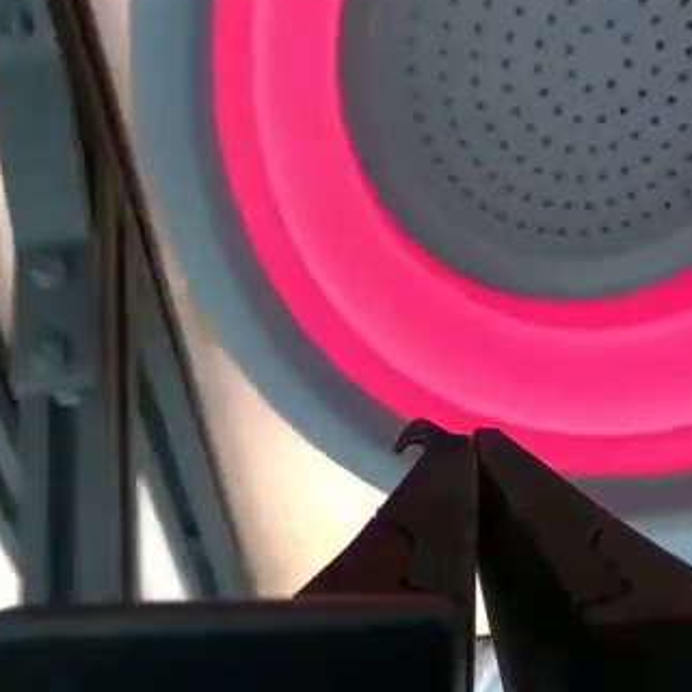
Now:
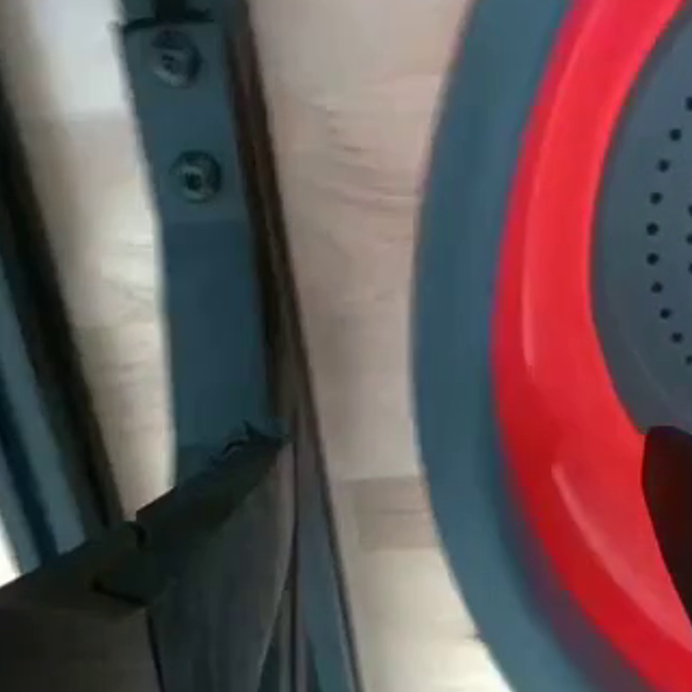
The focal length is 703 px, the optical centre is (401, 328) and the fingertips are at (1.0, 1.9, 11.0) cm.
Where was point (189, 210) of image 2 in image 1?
[6, 48]
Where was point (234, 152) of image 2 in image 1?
out of view
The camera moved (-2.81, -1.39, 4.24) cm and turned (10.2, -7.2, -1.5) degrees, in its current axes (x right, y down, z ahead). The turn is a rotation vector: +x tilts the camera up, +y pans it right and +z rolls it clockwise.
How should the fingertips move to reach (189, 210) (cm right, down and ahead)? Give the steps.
Match in image 1: (6, 48)
Lens distortion: too large to triangulate
Estimated depth ≈ 13.3 cm
Right of the camera = (x - centre x) · depth / focal length = (189 - 401) · 13.3 / 703 = -4.0 cm
Down from the camera = (y - centre y) · depth / focal length = (210 - 328) · 13.3 / 703 = -2.2 cm
From the fingertips = (right, down, depth) - fingertips = (-4.0, -2.2, 13.3) - (1.0, 1.9, 11.0) = (-5.0, -4.1, 2.3) cm
Would closing now pinch that exact spot? no
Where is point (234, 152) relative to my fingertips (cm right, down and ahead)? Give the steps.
Match in image 1: out of view, so can't triangulate
Estimated depth ≈ 13.1 cm
Right of the camera = (x - centre x) · depth / focal length = (234 - 401) · 13.1 / 703 = -3.1 cm
Down from the camera = (y - centre y) · depth / focal length = (152 - 328) · 13.1 / 703 = -3.3 cm
From the fingertips = (right, down, depth) - fingertips = (-3.1, -3.3, 13.1) - (1.0, 1.9, 11.0) = (-4.1, -5.2, 2.1) cm
Would closing now pinch that exact spot? no
